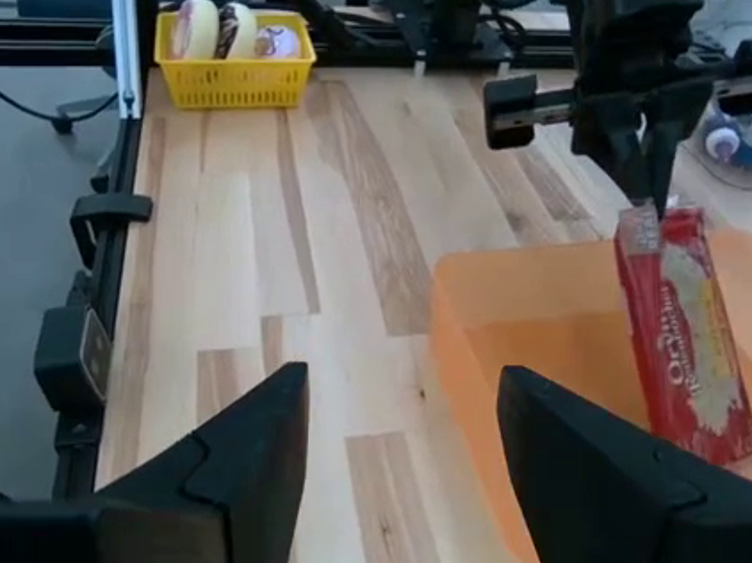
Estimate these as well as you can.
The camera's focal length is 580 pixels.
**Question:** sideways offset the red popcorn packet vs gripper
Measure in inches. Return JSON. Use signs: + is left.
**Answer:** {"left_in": -7.2}

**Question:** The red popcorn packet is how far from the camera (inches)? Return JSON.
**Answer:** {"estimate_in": 13.4}

